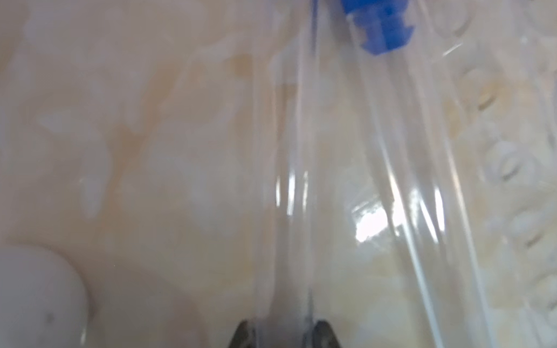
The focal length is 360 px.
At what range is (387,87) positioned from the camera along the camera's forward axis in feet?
0.294

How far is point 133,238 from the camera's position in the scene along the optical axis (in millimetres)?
96

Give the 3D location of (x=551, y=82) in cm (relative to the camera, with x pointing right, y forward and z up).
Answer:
(7.0, 9.0, 2.2)

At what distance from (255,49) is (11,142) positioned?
0.063m

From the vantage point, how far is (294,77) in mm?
89

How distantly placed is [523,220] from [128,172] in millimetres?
104

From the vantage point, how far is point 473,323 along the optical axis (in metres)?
0.104

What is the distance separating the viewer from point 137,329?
0.332ft

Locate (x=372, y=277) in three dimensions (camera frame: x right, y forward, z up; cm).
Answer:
(2.5, 10.0, -2.6)

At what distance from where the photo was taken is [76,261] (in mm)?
96

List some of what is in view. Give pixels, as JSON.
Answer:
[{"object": "clear blue-capped tube", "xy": [285, 148]}]

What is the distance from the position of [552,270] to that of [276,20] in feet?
0.321

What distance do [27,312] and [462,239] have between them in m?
0.100

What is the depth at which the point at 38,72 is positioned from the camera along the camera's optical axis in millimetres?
86

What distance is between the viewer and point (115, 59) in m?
0.086
